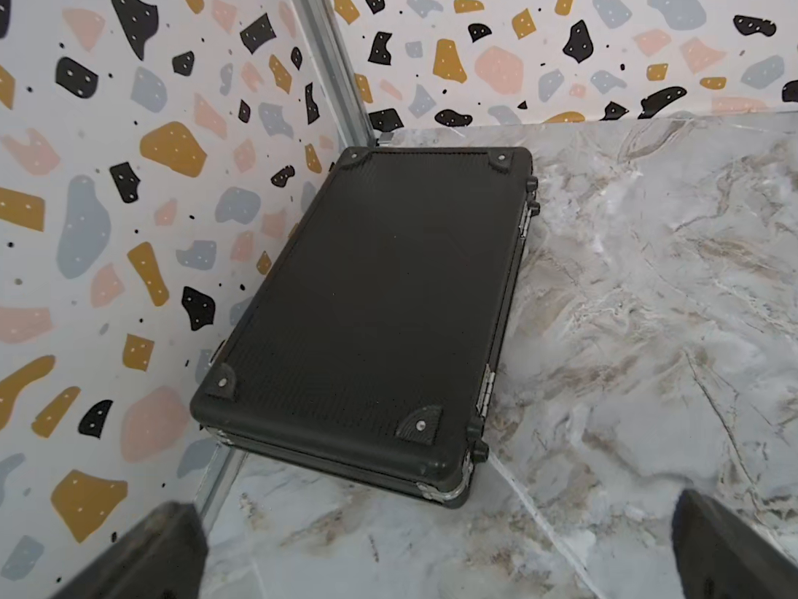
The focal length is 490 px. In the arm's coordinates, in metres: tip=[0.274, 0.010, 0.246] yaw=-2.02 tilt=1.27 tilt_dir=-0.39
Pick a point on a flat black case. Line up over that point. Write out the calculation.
Flat black case: at (382, 306)
Where the gripper would land: below the image
Offset right in the image ≈ -0.077 m
Offset up in the image ≈ 0.205 m
Image right, in the arm's axes = (cos(yaw), sin(yaw)) = (cos(-2.02), sin(-2.02)) = (-0.434, -0.901)
Image up, in the arm's axes = (-sin(yaw), cos(yaw)) = (0.901, -0.434)
Move = offset right × image right + offset up × image up = -0.077 × (-0.434, -0.901) + 0.205 × (0.901, -0.434) = (0.218, -0.020) m
New position = tip + move = (0.274, 0.010) + (0.218, -0.020) = (0.492, -0.010) m
Distance to move = √(0.218² + (-0.020)²) = 0.219 m
Lined up before moving (within 0.02 m)? 0.219 ≥ 0.02, so no
